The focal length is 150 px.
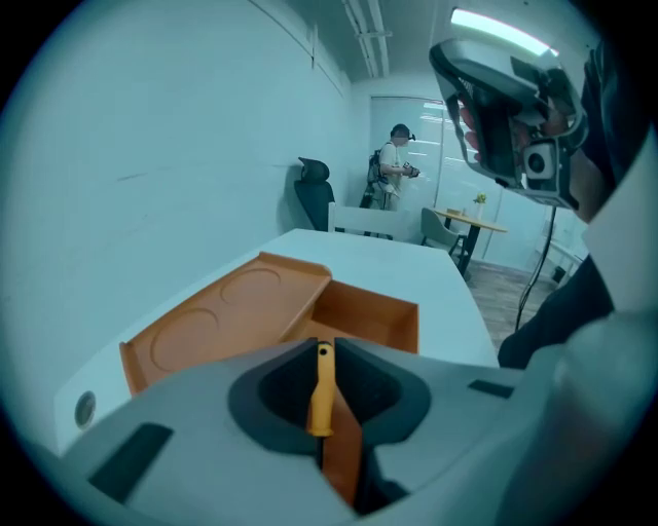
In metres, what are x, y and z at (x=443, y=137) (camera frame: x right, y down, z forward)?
(1.670, -1.798, 1.541)

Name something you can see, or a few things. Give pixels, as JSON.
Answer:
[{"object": "yellow screwdriver", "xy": [322, 392]}, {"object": "person", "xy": [393, 165]}]

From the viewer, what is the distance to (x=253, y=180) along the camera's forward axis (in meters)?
0.68

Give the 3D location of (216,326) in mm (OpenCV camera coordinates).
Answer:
(-115, 67, 134)

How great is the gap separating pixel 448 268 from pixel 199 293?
1.735ft

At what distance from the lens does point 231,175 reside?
567 mm

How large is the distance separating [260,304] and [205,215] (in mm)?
573

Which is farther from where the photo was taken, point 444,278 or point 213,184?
point 213,184

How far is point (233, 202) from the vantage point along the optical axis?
61.4cm

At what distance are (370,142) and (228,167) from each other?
2.26 meters

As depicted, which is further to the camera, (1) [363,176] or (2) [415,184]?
(1) [363,176]

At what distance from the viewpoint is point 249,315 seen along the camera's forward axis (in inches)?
5.91

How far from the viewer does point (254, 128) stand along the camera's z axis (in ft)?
1.93

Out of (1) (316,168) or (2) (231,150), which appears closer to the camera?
(2) (231,150)

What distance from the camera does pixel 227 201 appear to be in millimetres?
583

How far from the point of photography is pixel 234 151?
1.777 feet

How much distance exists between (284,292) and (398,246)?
1.418ft

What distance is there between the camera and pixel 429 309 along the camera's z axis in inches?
9.59
